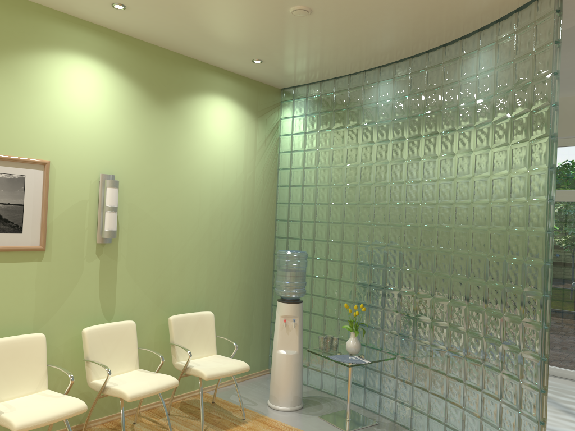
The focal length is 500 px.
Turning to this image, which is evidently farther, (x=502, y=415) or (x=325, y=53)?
(x=325, y=53)

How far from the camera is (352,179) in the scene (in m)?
5.10

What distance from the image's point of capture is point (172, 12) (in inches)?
150

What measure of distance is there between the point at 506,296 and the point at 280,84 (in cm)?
342

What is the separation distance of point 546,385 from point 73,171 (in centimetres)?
373

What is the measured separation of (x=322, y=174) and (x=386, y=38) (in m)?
1.70

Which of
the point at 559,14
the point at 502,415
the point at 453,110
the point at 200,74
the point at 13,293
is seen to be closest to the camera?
the point at 559,14

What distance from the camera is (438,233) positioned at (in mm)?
4204

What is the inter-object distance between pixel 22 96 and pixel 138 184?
1164 millimetres

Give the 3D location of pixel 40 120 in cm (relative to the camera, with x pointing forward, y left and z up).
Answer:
(379, 188, 72)

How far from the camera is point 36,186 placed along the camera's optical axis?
378cm

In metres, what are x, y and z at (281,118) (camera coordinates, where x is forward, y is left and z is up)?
(5.86, 0.07, 1.15)

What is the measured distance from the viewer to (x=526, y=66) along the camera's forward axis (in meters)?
3.38

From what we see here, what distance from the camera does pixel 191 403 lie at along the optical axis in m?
4.78

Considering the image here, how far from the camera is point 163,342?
185 inches

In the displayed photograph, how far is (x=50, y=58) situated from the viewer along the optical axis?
151 inches

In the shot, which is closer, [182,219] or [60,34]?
[60,34]

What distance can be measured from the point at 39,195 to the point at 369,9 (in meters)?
2.83

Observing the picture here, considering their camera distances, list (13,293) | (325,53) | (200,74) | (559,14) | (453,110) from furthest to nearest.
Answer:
(200,74)
(325,53)
(453,110)
(13,293)
(559,14)

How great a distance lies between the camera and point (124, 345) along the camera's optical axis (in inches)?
164

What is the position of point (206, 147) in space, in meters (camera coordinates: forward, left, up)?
(5.05, 0.82, 0.69)

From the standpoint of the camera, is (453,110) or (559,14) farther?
(453,110)

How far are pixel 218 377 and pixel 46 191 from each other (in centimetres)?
204
